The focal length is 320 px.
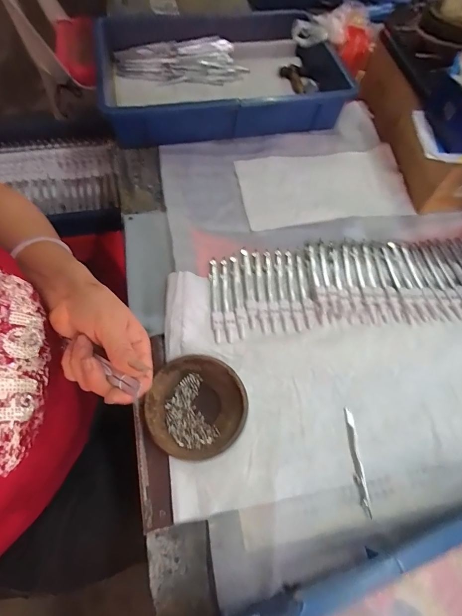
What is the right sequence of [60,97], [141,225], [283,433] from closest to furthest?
[283,433]
[141,225]
[60,97]

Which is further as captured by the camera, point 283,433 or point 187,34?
point 187,34

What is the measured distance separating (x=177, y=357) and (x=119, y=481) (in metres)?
0.199

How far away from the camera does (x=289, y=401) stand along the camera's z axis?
38.2 cm

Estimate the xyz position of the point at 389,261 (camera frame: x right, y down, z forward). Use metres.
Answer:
(0.231, -0.068, 0.469)

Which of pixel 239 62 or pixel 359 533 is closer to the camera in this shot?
pixel 359 533

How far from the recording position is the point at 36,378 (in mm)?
279

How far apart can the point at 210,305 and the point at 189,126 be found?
0.338 meters

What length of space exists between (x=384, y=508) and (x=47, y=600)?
935 millimetres

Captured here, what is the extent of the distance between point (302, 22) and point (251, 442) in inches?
29.32

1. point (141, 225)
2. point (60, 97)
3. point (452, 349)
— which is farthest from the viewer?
point (60, 97)

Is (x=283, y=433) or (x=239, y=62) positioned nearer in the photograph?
(x=283, y=433)

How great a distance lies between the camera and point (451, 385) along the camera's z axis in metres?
0.401

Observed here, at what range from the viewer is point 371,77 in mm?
626

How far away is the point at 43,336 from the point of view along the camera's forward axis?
293 millimetres

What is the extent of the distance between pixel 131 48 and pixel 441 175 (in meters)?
0.632

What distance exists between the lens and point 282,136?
59.4 centimetres

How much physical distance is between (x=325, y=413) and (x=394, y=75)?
58.8 cm

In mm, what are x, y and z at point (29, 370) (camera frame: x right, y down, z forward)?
(-171, 53, 274)

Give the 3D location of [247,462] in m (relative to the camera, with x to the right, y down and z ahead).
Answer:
(0.018, 0.168, 0.349)

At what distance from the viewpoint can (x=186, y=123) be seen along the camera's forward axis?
0.551 m

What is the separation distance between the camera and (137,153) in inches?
22.34

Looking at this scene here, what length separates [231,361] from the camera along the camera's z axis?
0.394 m
